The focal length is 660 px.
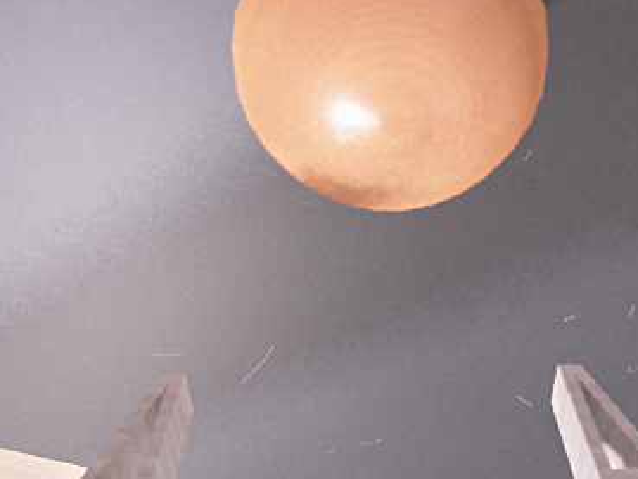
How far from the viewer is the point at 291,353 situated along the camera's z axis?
15.7cm

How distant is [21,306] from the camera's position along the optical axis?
15.5 cm

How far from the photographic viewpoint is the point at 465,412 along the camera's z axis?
16.5 cm

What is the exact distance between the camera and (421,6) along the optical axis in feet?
0.23

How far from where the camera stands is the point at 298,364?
6.26 inches

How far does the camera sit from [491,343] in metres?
0.15

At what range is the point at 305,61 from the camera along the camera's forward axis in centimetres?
7.3

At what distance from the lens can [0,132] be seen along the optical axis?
0.419 ft
